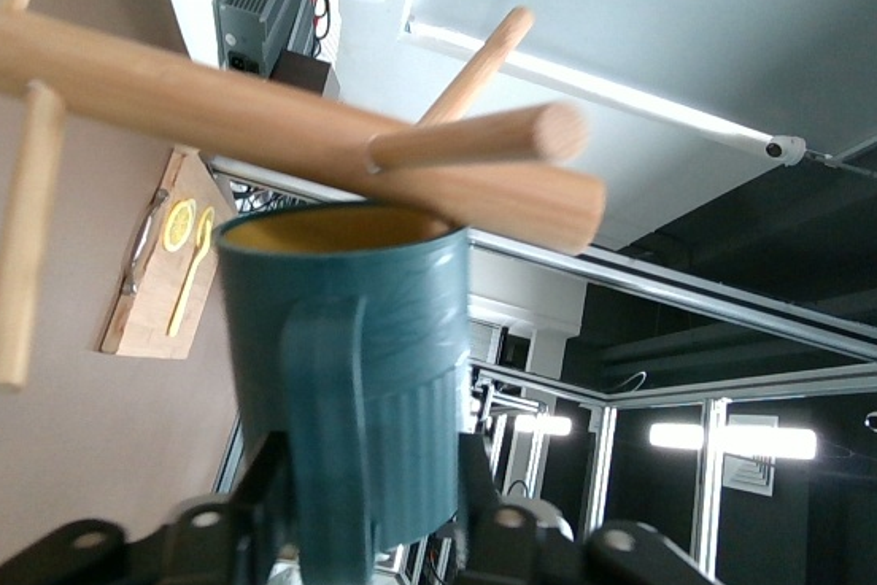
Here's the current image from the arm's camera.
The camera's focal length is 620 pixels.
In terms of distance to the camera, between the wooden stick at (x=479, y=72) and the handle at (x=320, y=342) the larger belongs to the wooden stick.
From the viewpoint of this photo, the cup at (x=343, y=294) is 15 centimeters away.
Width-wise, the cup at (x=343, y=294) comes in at 6 centimeters.
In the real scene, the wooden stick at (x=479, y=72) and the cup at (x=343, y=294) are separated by 10 centimeters, point to point.
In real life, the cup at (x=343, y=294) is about 11 centimeters long.
